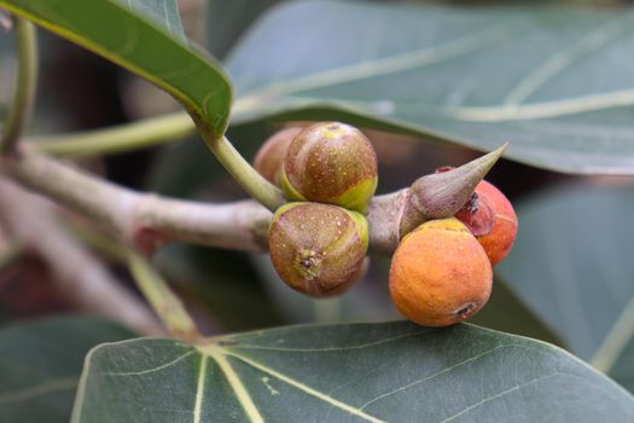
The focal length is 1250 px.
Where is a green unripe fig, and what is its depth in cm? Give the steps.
Location: (318, 247)
Opposite edges: (269, 229), (362, 264)
Span in pixels = √((362 − 269)² + (264 − 229)²) = 99 px
Real span ≈ 1.5 cm
Distance from the camera = focal length × real span ÷ span in pixels = 1250 × 1.5 ÷ 99 = 18.9 cm
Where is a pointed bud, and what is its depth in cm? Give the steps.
Location: (445, 191)
Opposite edges: (400, 227), (507, 145)
Span in pixels = √((507 − 400)² + (227 − 145)²) = 135 px
Real span ≈ 2.0 cm
Distance from the camera = focal length × real span ÷ span in pixels = 1250 × 2.0 ÷ 135 = 18.5 cm
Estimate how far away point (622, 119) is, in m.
0.26
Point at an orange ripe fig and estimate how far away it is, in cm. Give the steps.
Location: (440, 274)
Opposite edges: (428, 325), (453, 219)
Span in pixels = √((453 − 428)² + (325 − 219)²) = 109 px
Real span ≈ 1.6 cm
Distance from the camera = focal length × real span ÷ span in pixels = 1250 × 1.6 ÷ 109 = 18.3 cm
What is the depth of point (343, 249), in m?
0.19
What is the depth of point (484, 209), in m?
0.19
